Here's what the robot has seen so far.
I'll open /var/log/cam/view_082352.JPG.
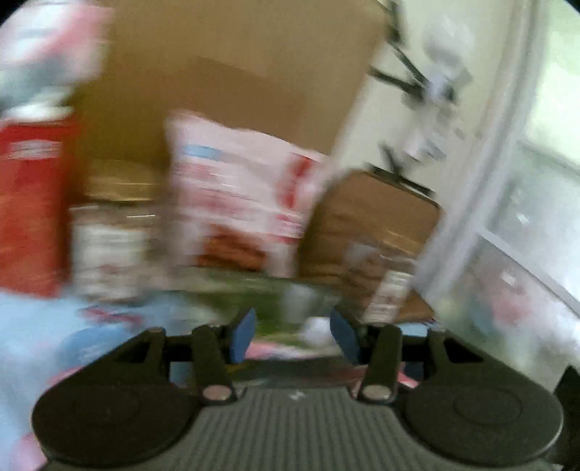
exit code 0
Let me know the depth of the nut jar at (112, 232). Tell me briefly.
Roughly 8.8 inches.

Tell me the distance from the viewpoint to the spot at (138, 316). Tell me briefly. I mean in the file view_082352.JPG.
Estimated at 10.4 inches.

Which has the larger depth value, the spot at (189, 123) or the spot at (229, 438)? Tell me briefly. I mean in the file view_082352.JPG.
The spot at (189, 123), it's more distant.

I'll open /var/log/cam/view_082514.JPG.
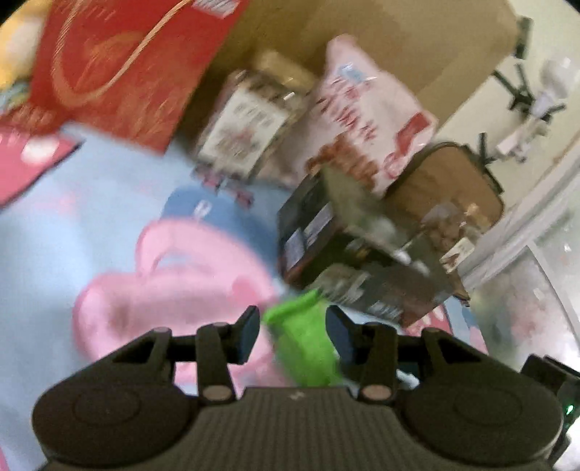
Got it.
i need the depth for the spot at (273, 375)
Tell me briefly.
It's about 6.9 inches away.

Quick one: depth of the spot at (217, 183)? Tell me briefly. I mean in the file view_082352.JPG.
Depth: 12.2 inches.

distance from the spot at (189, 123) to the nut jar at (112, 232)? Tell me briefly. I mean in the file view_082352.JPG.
Roughly 6.4 inches.

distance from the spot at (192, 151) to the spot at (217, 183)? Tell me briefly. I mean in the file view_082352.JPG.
Around 2.1 inches.

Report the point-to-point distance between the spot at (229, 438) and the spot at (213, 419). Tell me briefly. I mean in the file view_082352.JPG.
That's roughly 0.3 inches.

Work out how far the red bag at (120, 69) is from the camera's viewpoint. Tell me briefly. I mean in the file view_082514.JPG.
Approximately 6.6 inches.

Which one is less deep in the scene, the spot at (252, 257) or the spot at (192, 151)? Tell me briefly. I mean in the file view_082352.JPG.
The closer one is the spot at (192, 151).

